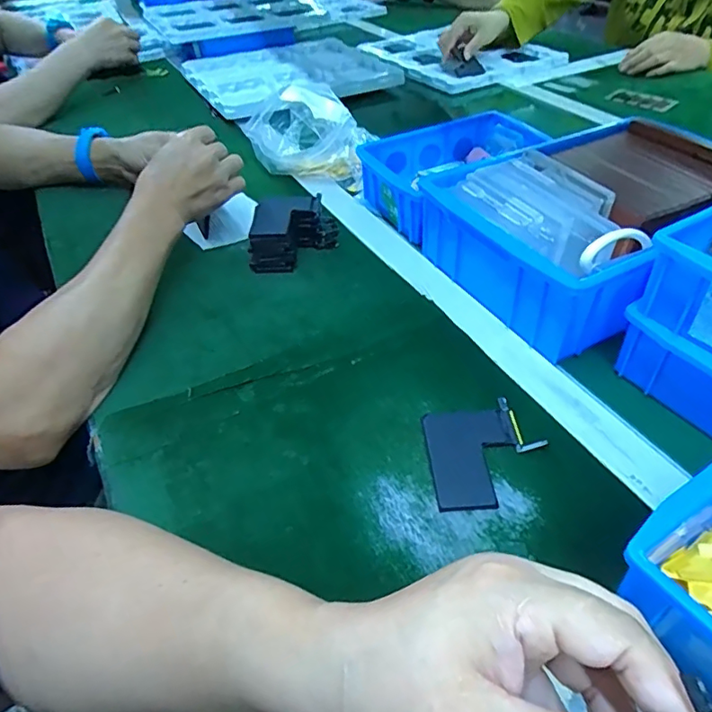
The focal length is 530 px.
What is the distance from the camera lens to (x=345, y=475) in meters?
0.36

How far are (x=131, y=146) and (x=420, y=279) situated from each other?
406 mm

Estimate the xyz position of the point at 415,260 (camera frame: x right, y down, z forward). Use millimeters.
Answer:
(60, -96, 534)

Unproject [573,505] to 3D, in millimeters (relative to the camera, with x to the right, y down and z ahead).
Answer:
(138, 95, 337)

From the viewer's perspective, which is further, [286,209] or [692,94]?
[692,94]

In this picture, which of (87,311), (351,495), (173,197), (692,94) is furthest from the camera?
(692,94)

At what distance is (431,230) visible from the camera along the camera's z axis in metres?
0.52

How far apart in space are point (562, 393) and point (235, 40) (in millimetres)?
1039

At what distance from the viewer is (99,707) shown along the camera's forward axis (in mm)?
223

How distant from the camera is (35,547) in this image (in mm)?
253

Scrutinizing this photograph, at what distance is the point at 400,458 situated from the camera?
363 mm

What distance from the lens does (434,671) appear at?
0.16 metres

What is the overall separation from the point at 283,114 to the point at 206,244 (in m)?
0.23

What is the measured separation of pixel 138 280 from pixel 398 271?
0.24 meters

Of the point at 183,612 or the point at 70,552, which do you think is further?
the point at 70,552

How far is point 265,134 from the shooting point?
702 mm

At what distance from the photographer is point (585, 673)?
18.4cm

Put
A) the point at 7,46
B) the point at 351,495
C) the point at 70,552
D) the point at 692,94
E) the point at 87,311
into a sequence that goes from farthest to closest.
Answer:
1. the point at 7,46
2. the point at 692,94
3. the point at 87,311
4. the point at 351,495
5. the point at 70,552

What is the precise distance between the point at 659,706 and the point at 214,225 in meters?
0.59

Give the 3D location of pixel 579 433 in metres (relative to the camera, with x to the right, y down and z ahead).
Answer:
(0.158, 0.055, 0.375)

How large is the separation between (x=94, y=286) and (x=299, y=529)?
0.24 m

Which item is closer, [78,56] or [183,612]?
[183,612]

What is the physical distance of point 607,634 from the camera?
6.24 inches
